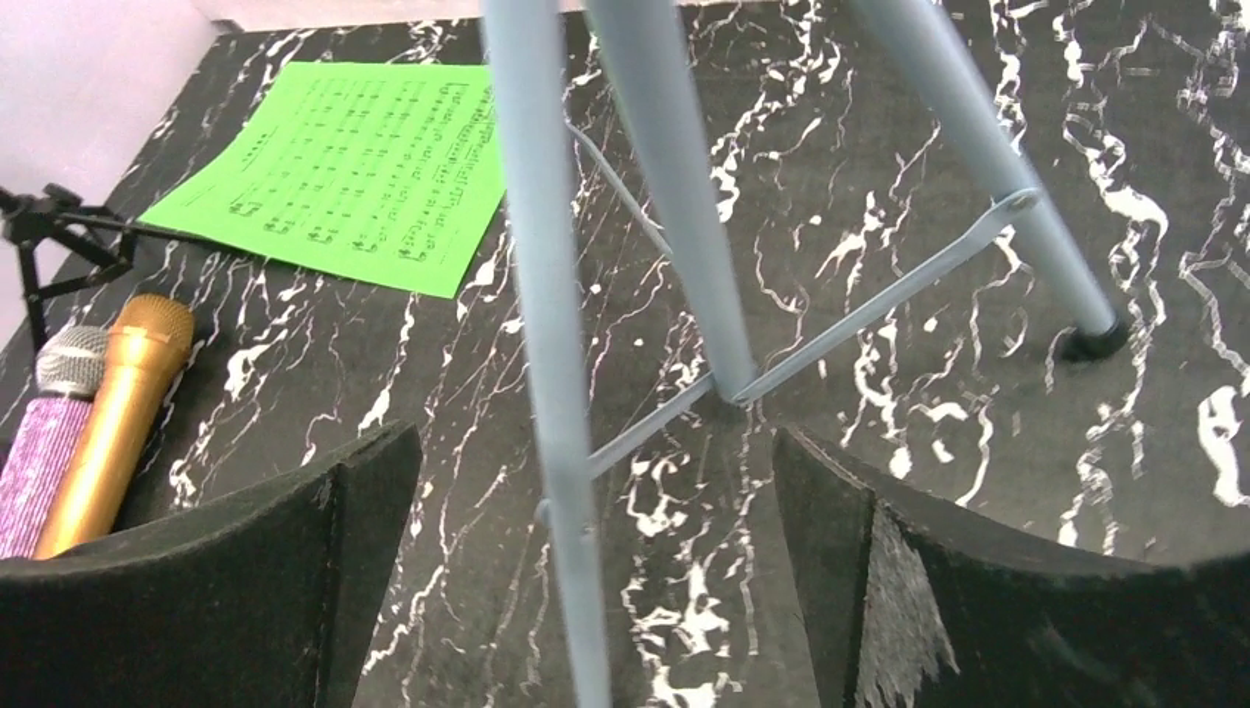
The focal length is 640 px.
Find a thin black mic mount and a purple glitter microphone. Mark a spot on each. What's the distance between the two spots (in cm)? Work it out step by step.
Thin black mic mount: at (44, 217), depth ≈ 44.5 cm
Purple glitter microphone: at (71, 354), depth ≈ 42.8 cm
Offset across the image ≈ 10.2 cm
Depth offset = 44.5 − 42.8 = 1.7 cm
Distance = √(offset across the image² + depth offset²) = √(10.2² + 1.7²) = 10.3 cm
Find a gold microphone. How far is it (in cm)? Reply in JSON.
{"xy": [149, 335], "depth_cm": 42.3}
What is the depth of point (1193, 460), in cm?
27.2
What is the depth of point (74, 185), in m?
0.583
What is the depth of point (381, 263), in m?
0.450
